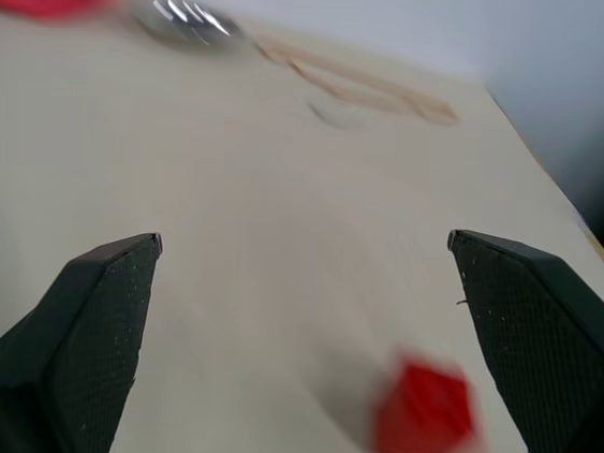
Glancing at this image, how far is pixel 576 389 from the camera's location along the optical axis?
0.211 ft

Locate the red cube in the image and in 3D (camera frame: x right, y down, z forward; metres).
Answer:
[422,411], at (0.047, 0.073, 0.169)

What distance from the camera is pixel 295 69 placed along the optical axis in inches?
21.55

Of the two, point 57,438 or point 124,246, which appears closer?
point 57,438

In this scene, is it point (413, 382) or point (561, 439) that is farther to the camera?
point (413, 382)

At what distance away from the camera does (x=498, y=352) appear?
84mm

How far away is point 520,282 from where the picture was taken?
0.077 metres

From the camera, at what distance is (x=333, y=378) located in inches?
7.89

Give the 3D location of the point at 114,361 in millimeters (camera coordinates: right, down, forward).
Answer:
(-34, 24, 75)

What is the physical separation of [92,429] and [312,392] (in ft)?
0.454

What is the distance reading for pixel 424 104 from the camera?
0.568m

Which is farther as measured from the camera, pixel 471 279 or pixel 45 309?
pixel 471 279

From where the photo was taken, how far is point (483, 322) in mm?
91

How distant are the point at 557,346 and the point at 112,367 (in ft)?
0.245

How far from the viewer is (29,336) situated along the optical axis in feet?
0.195

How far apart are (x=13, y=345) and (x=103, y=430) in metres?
0.023

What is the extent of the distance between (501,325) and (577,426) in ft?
0.071

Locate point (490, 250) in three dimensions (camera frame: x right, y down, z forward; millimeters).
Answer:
(38, 5, 88)
